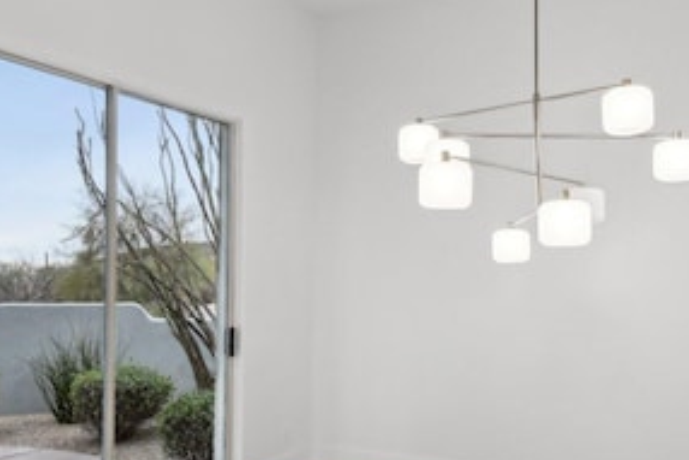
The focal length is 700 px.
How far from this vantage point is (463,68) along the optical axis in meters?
4.43

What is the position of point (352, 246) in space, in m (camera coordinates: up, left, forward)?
(-0.12, -0.09, 4.80)

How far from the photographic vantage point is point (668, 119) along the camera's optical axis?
368cm

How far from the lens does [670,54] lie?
3.72m

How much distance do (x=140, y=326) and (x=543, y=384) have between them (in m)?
2.26

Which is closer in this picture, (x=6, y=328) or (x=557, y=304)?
(x=6, y=328)

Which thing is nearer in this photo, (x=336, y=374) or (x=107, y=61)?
(x=107, y=61)

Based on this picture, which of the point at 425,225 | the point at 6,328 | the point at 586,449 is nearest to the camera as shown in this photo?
the point at 6,328

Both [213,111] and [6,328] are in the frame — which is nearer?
[6,328]

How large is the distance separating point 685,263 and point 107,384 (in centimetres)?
303

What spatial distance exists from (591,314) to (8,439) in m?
2.95

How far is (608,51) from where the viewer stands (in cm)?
391

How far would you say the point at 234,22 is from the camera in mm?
4336

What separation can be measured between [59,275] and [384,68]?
2.43 m

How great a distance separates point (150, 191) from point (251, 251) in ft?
2.44

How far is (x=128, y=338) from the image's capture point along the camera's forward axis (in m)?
3.68

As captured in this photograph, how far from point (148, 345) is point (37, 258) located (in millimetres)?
736

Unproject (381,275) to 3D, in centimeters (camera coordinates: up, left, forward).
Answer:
(-31, -27, 467)

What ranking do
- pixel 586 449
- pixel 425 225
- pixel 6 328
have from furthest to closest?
1. pixel 425 225
2. pixel 586 449
3. pixel 6 328

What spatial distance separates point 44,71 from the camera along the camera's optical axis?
3416mm

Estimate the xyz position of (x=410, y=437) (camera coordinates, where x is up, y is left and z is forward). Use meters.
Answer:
(-1.35, -0.45, 4.47)

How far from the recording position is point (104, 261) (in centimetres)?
362

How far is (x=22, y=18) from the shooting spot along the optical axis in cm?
320
